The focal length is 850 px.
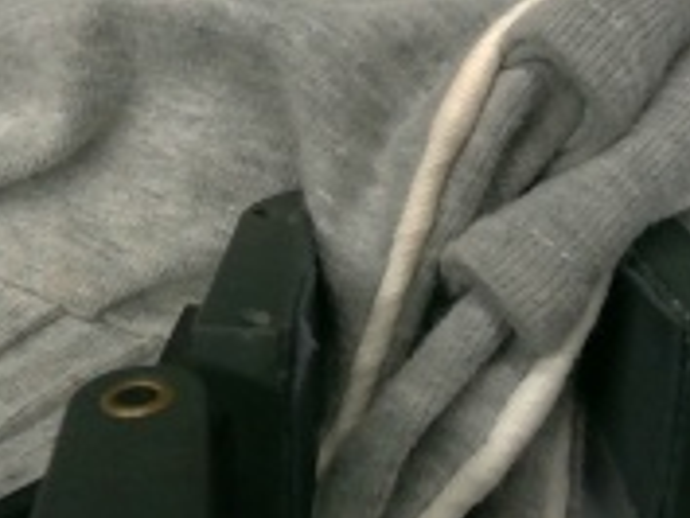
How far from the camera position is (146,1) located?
9.6 cm

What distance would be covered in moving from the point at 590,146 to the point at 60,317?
0.060m

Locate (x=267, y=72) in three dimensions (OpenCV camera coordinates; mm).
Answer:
(-8, -20, 90)

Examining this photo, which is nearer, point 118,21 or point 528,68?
point 528,68

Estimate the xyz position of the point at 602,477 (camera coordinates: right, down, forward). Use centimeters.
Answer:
(2.6, 2.2, 8.5)

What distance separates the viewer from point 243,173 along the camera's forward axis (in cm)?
9.4

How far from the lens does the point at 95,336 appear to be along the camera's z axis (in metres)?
0.095

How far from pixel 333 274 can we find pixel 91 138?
0.119 feet

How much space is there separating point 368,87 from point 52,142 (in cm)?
3.9

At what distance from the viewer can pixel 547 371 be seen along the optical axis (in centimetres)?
7.2

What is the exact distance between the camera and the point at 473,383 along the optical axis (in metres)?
0.074

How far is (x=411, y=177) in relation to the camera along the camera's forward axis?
0.080 meters

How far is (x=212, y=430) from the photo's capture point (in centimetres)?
6.4

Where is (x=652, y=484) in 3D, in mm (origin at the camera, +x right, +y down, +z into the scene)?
(25, 18, 67)

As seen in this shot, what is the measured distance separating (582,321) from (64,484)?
43mm

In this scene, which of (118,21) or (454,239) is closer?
(454,239)

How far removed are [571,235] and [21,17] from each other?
72mm

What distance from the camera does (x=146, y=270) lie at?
95 millimetres

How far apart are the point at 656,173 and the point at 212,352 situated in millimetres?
40

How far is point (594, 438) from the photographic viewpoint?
0.278 ft
